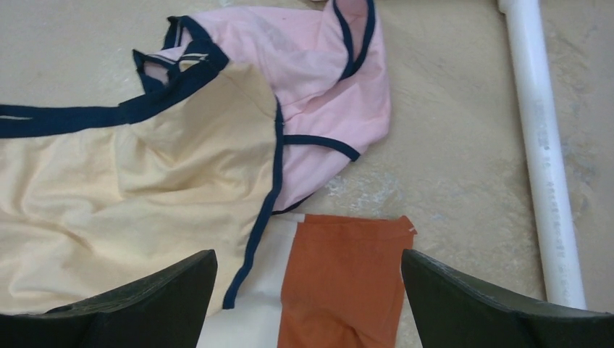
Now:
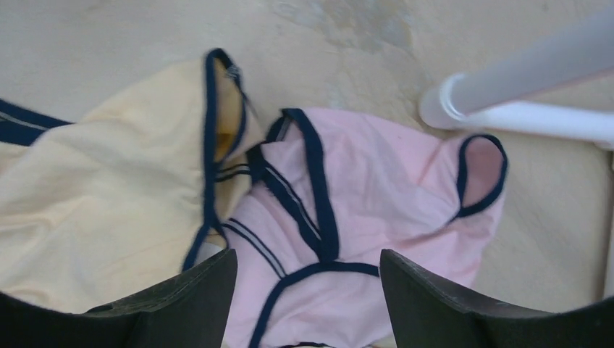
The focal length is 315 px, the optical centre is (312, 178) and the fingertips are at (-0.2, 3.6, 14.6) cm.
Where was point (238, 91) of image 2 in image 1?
out of view
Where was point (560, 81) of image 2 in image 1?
out of view
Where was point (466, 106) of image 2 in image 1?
out of view
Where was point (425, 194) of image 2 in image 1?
[314, 53]
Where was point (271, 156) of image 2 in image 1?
[167, 59]
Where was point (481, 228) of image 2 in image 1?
[374, 67]
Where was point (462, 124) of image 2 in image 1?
out of view
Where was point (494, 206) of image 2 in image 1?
[374, 39]
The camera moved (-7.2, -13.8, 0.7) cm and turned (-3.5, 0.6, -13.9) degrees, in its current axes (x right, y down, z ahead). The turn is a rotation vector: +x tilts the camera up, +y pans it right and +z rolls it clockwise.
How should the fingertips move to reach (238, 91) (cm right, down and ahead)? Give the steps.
In image 1: out of view, so can't triangulate
Depth by eye ≈ 19.3 cm
Right of the camera = (x − centre x) × depth ÷ focal length = (238 − 312) × 19.3 ÷ 315 = -4.5 cm
Down from the camera = (y − centre y) × depth ÷ focal length = (91 − 178) × 19.3 ÷ 315 = -5.3 cm
From the fingertips = (right, down, depth) − fingertips = (-4.5, -5.3, 19.3) − (-0.2, 3.6, 14.6) = (-4.3, -8.9, 4.7) cm
Would the fingertips close on that exact spot? no
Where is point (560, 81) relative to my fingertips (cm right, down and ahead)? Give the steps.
In image 1: out of view, so can't triangulate
Depth by eye ≈ 13.8 cm
Right of the camera = (x − centre x) × depth ÷ focal length = (560 − 312) × 13.8 ÷ 315 = 10.9 cm
Down from the camera = (y − centre y) × depth ÷ focal length = (81 − 178) × 13.8 ÷ 315 = -4.2 cm
From the fingertips = (right, down, depth) − fingertips = (10.9, -4.2, 13.8) − (-0.2, 3.6, 14.6) = (11.1, -7.8, -0.8) cm
Would the fingertips close on that exact spot? no
